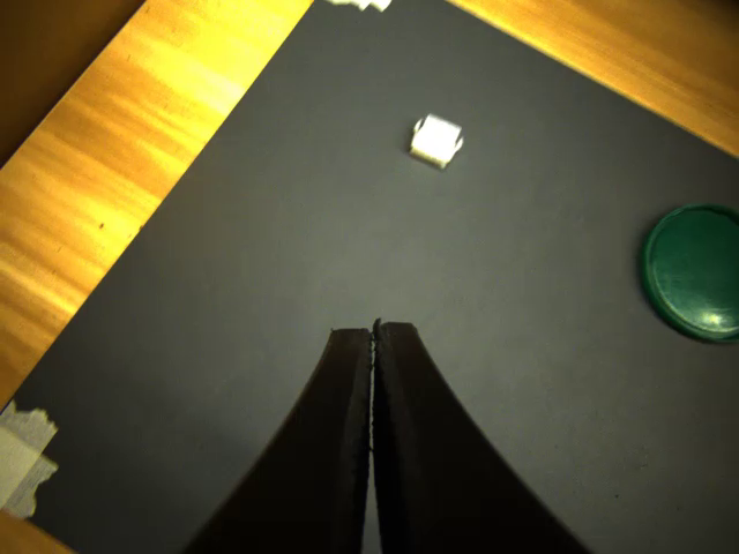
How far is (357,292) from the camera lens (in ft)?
1.146

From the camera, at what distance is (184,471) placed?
310 mm

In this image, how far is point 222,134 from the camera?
0.365m

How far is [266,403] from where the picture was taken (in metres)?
0.324

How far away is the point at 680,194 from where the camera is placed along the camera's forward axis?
382mm

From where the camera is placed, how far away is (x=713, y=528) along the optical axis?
327 millimetres

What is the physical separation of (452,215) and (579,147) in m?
0.083

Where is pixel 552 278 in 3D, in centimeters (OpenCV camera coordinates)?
(9.2, 0.0, 35.8)

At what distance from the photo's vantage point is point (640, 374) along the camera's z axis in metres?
0.345

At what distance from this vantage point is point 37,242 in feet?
1.104

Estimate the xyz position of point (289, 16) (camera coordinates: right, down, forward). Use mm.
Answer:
(-45, -145, 392)

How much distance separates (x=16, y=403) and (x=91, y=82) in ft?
0.542

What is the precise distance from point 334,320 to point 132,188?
4.73 inches

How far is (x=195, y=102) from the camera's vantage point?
0.369 meters

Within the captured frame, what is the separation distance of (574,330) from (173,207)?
208mm

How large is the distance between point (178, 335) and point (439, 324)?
126 millimetres

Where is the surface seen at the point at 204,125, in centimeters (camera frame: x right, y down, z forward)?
(-8.6, -8.0, 36.6)

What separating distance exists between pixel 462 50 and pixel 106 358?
251 mm
